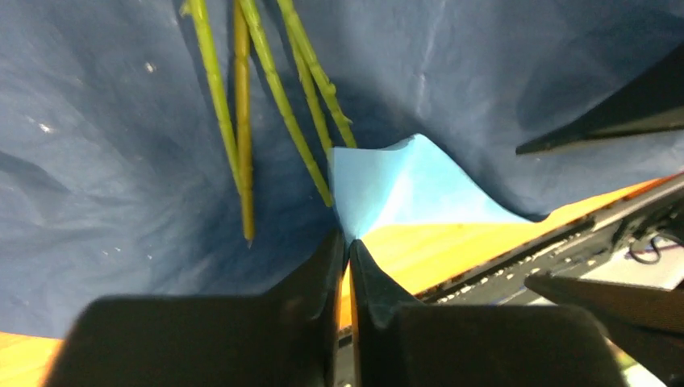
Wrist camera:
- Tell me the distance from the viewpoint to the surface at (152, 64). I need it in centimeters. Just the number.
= 13
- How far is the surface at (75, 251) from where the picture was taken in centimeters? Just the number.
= 16
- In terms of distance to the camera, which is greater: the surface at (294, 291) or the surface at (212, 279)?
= surface at (212, 279)
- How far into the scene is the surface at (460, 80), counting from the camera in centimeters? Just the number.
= 18
